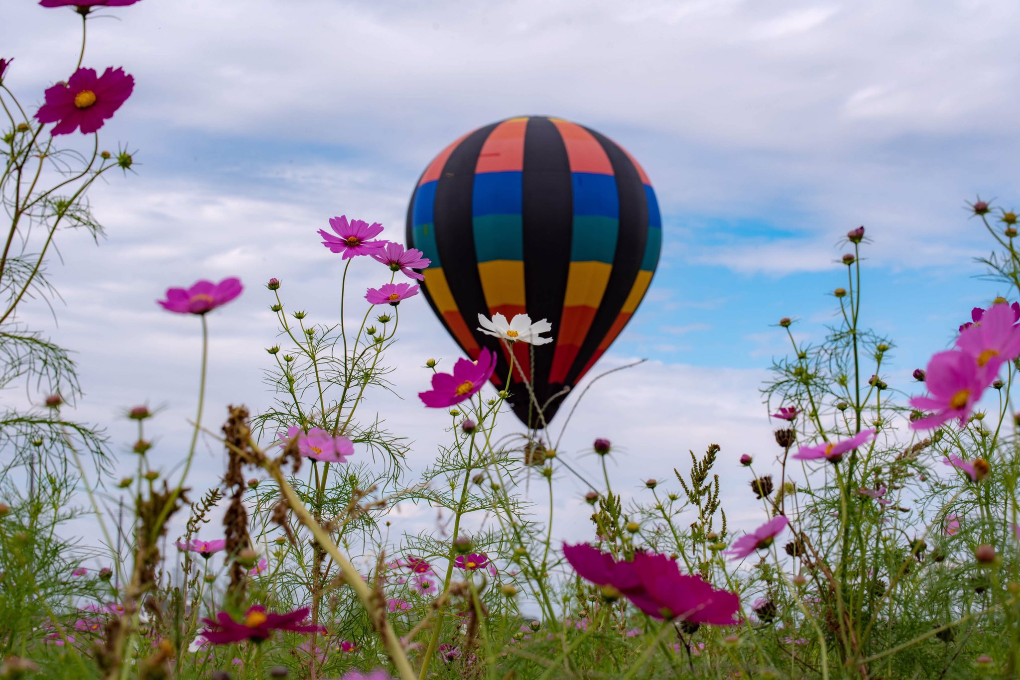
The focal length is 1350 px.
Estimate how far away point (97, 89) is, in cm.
105.4
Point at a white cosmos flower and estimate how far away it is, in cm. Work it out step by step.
Position in the image: (516, 328)
Endpoints: (478, 322), (552, 338)
Apparent span = √((552 − 478)² + (338 − 322)²) = 76 px
True span ≈ 6.0 cm
Depth = focal length × true span ÷ apparent span = 1350 × 6.0 ÷ 76 = 106.6 cm
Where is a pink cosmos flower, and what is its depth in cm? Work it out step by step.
Position in the image: (256, 625)
Endpoints: (202, 633), (324, 628)
Apparent span = √((324 − 202)² + (633 − 628)²) = 122 px
True span ≈ 8.2 cm
Depth = focal length × true span ÷ apparent span = 1350 × 8.2 ÷ 122 = 90.7 cm
